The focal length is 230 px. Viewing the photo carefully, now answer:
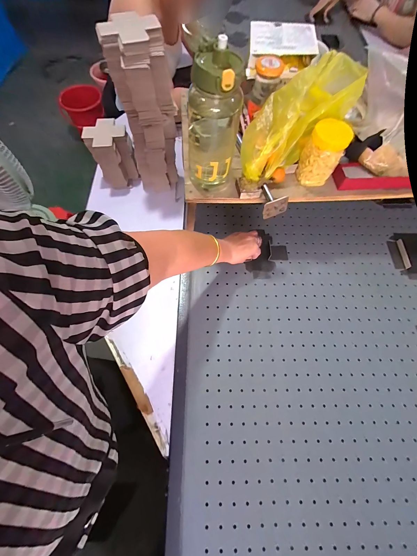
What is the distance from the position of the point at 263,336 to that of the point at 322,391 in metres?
0.168

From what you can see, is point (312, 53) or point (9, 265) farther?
point (312, 53)

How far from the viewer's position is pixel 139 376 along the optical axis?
51.9cm

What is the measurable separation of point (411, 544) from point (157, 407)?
52.2cm

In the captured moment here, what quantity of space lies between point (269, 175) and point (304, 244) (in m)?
0.254

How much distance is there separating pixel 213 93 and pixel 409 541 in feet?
2.729

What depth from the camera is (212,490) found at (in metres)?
0.432

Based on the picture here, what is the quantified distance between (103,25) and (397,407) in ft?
3.198

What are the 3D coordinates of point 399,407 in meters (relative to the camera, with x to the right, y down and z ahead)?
(0.416, 0.283, 0.500)

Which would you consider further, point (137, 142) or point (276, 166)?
point (137, 142)

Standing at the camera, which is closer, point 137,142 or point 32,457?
point 32,457

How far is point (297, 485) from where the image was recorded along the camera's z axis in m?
0.440

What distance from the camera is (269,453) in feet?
1.503

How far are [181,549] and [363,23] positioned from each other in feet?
6.777

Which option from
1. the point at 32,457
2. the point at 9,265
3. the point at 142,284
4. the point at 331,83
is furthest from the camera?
the point at 331,83

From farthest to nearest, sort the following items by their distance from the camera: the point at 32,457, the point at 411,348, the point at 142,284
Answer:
the point at 411,348 > the point at 142,284 > the point at 32,457

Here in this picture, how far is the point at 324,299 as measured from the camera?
0.591 metres

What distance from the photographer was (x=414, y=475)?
0.452 metres

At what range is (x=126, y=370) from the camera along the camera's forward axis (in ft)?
1.704

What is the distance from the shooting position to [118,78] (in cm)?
47.4

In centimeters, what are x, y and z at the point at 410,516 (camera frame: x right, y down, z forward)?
(37.9, 44.7, 43.0)

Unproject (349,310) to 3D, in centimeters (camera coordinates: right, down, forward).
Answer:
(35.8, 8.3, 58.2)

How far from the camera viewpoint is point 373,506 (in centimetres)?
42.8
